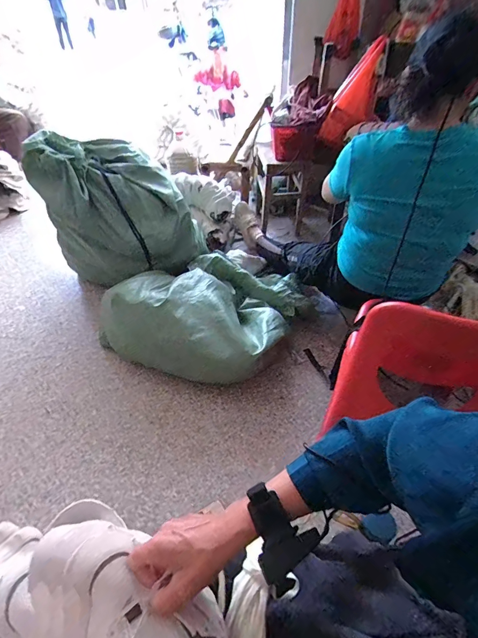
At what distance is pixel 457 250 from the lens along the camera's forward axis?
1341 millimetres

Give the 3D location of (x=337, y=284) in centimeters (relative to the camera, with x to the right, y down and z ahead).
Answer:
(32.3, -11.3, 116.4)

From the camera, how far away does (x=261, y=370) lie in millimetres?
1222

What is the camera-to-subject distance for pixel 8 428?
1.116 metres

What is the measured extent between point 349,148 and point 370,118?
0.774 m

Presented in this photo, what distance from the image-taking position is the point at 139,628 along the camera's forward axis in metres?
0.370

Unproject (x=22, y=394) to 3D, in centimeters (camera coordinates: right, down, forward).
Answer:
(-72.9, 25.5, 119.6)

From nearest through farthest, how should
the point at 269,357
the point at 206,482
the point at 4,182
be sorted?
1. the point at 206,482
2. the point at 269,357
3. the point at 4,182

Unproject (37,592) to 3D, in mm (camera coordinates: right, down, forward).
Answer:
(-235, 318, 415)

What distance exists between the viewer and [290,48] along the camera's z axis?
182.8 centimetres

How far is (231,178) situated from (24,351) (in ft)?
4.563

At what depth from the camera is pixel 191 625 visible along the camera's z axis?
375mm

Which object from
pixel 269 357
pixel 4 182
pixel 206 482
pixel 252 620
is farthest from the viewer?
pixel 4 182

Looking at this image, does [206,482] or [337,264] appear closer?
[206,482]

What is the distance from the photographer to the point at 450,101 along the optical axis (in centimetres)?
83.9

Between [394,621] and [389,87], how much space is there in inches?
67.62

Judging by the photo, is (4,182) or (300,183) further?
(4,182)

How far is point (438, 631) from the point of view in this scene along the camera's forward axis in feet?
0.809

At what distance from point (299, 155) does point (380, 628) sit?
179.9cm

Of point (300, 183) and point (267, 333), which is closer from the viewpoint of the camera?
point (267, 333)

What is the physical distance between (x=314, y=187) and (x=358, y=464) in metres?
1.615

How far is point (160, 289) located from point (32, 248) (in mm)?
1094

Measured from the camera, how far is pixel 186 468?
102.3 centimetres
